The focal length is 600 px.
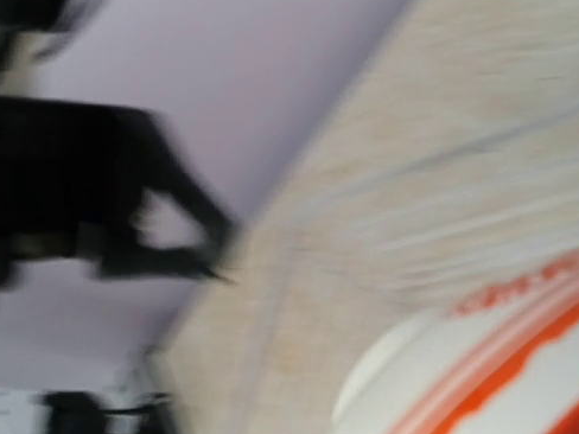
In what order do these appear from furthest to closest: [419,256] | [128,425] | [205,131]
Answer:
1. [205,131]
2. [128,425]
3. [419,256]

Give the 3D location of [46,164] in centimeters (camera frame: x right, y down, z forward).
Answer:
(-8.8, -1.9, 21.0)

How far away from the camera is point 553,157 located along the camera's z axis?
42.4 centimetres

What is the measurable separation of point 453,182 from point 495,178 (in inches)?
1.68

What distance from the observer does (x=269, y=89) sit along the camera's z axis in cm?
71.3

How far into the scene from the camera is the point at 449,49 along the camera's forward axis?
59.0 cm

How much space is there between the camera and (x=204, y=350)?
2.118 ft

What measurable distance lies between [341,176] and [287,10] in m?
0.221

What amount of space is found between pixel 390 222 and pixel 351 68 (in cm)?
29.1

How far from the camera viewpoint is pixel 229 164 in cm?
72.3

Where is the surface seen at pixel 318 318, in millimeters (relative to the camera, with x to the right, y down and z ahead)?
(26, 90, 532)

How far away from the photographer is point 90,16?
606 millimetres

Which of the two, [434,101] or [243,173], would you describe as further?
[243,173]

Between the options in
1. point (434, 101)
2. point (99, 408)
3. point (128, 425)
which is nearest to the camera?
point (99, 408)

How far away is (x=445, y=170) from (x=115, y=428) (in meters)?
0.414

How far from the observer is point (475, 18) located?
1.915ft

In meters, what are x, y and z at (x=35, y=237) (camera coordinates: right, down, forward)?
(-0.097, 0.008, 0.220)

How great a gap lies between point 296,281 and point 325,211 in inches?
3.09

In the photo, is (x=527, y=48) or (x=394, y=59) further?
(x=394, y=59)

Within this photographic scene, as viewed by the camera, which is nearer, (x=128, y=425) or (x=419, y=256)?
(x=419, y=256)

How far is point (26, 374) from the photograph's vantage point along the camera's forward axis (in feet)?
2.336

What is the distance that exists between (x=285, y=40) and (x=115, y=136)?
0.519 meters

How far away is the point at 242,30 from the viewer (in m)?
0.678
